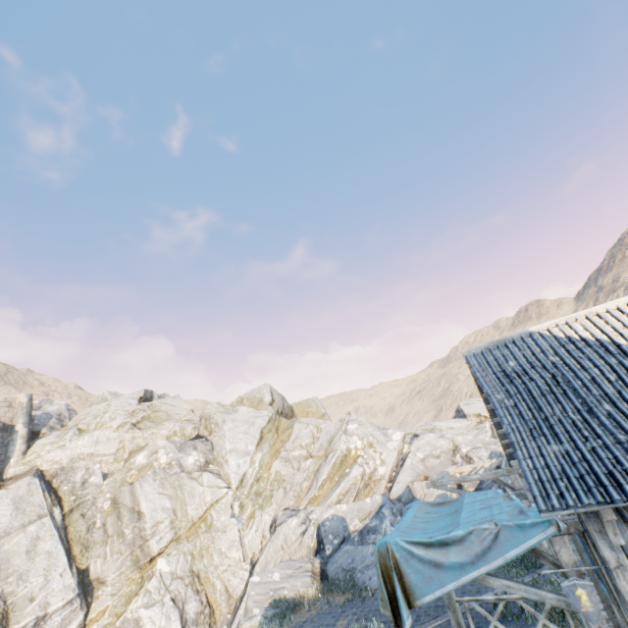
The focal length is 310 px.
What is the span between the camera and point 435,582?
18.8 feet

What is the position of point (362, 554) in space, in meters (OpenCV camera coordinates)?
(2.15, 10.64, 13.87)

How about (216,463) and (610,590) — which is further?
(216,463)

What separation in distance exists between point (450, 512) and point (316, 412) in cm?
2697

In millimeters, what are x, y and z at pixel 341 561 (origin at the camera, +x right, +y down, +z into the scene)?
(1260, 11164, 14148)

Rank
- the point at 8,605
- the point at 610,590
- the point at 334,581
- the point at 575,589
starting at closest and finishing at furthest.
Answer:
the point at 575,589, the point at 610,590, the point at 334,581, the point at 8,605

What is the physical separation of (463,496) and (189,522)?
19.8 m

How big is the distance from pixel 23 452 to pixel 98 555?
32.1 ft

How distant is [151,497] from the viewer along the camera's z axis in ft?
71.6

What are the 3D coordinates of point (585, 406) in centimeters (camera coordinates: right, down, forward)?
(487, 167, 564)

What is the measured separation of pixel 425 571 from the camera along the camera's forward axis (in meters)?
5.85

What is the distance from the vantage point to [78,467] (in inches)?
945

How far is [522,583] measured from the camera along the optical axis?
17.8ft

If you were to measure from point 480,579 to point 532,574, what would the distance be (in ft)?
22.7

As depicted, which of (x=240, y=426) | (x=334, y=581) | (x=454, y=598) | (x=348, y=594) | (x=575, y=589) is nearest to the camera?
(x=575, y=589)

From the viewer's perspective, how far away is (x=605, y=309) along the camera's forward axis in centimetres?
692

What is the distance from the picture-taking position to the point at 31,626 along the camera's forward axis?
1703cm

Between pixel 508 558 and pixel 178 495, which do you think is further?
pixel 178 495

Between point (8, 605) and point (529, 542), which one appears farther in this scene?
point (8, 605)

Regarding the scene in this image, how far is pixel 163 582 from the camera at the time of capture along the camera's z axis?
18453mm

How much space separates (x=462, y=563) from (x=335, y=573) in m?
10.8

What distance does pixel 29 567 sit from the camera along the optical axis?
18.6m

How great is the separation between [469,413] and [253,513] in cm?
2039
